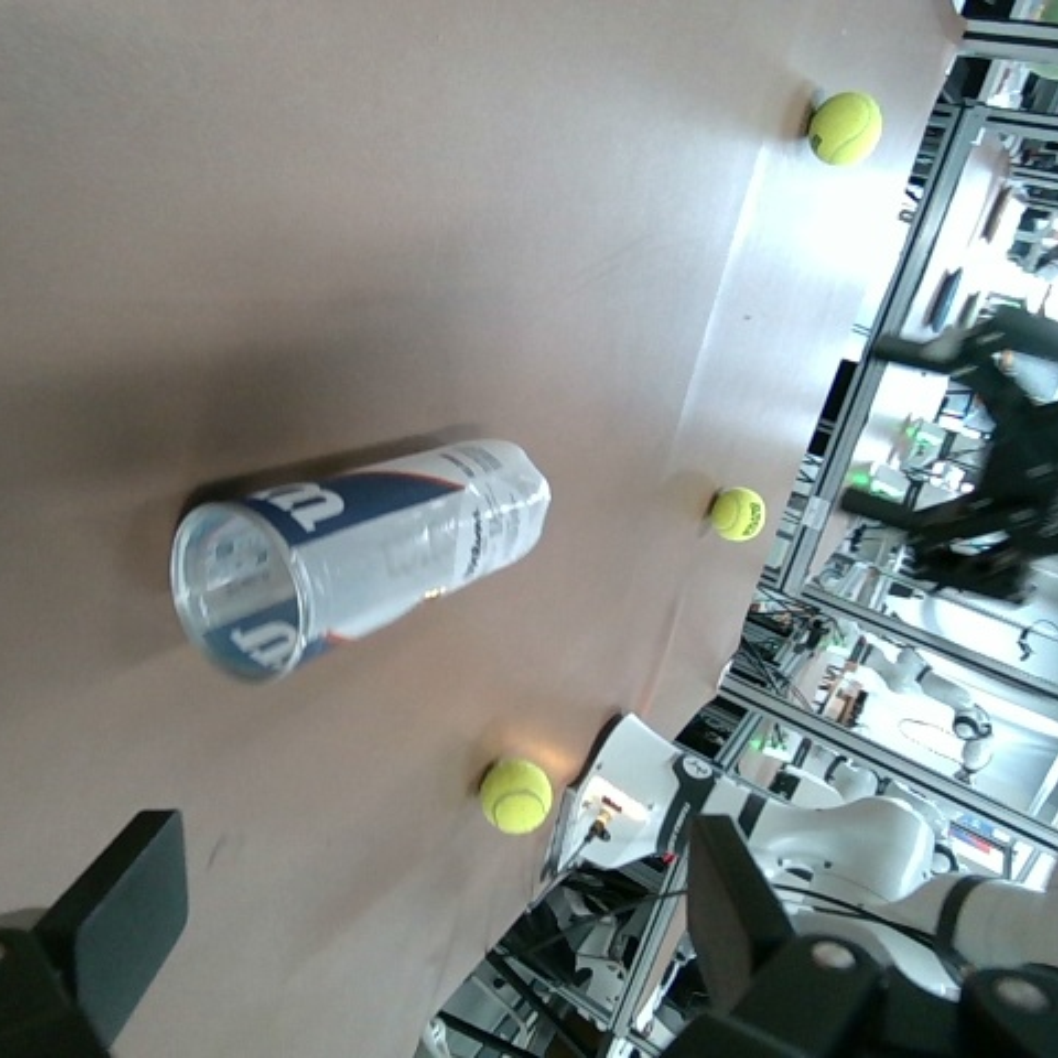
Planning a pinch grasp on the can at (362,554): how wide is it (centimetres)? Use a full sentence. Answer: In reality, the can at (362,554) is 7.1 cm wide.
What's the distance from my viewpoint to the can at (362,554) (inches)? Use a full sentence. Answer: In camera coordinates, the can at (362,554) has a depth of 14.3 in.
